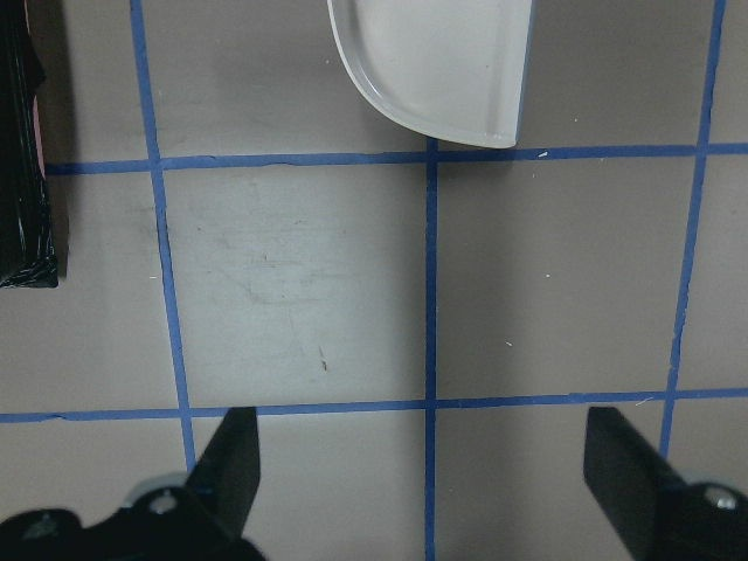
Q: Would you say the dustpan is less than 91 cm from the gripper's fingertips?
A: yes
